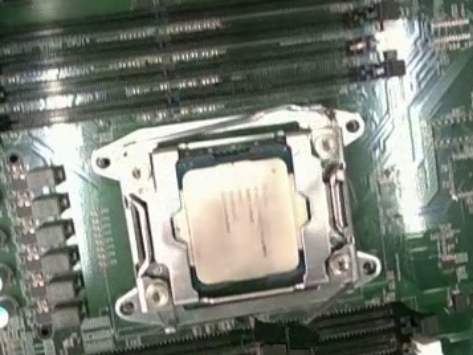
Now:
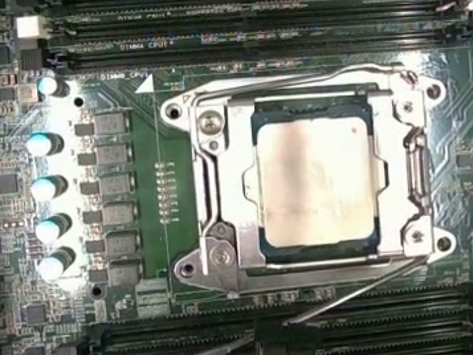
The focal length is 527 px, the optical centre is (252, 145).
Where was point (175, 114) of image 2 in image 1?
[105, 164]
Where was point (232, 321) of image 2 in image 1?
[172, 352]
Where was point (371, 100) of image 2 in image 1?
[290, 140]
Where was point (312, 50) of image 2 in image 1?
[233, 94]
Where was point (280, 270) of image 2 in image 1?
[213, 303]
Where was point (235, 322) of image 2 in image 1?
[175, 353]
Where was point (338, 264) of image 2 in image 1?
[267, 294]
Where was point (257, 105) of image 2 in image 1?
[182, 151]
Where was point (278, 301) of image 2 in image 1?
[216, 330]
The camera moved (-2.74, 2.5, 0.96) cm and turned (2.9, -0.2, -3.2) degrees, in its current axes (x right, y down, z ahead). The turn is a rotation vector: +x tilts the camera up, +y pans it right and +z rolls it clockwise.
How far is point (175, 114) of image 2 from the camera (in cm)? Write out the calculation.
In image 1: (105, 164)
Lens distortion: small
Corrected for the turn = (105, 164) rotated by (-2.9, 0.2, 3.2) degrees = (105, 183)
Shift in x = 105 − 175 = -70 px
Pixels from centre = 105 − 252 = -147 px
Depth = (focal length × move right − pixels from centre × move ahead) ÷ shift = (527 × (-2.74) − (-147) × 0.96) ÷ (-70) = (-1443.98 − (-141.12)) ÷ (-70) = -1302.86 ÷ (-70) = 18.6 cm
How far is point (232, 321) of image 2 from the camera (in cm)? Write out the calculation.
In image 1: (172, 352)
Lens distortion: small
Corrected for the turn = (172, 352) rotated by (-2.9, 0.2, 3.2) degrees = (160, 378)
Shift in x = 160 − 232 = -72 px
Pixels from centre = 160 − 252 = -92 px
Depth = (focal length × move right − pixels from centre × move ahead) ÷ shift = (527 × (-2.74) − (-92) × 0.96) ÷ (-72) = (-1443.98 − (-88.32)) ÷ (-72) = -1355.66 ÷ (-72) = 18.8 cm
